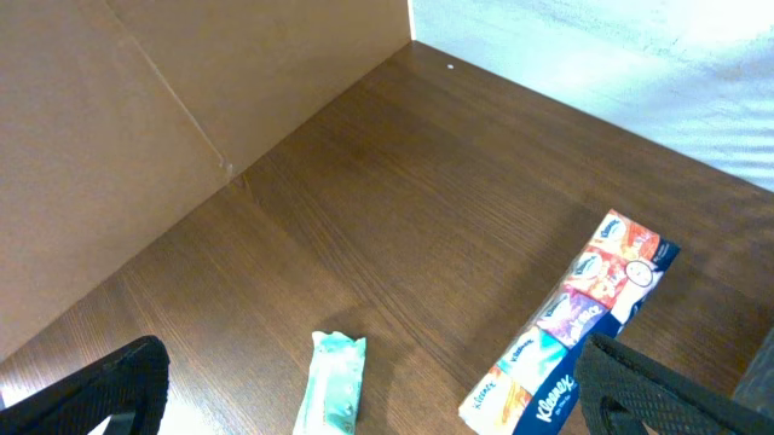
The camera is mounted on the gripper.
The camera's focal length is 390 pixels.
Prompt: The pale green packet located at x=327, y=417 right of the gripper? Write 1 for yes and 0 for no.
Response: 0

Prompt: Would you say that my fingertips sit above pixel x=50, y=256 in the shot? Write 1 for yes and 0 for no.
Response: 0.

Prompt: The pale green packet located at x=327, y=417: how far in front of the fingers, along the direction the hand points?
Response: 17.5 centimetres.

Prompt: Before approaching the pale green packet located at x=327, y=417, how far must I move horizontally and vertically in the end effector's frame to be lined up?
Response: 5.6 centimetres left, 25.5 centimetres down.

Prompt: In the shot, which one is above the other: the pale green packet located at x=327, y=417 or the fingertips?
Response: The fingertips.

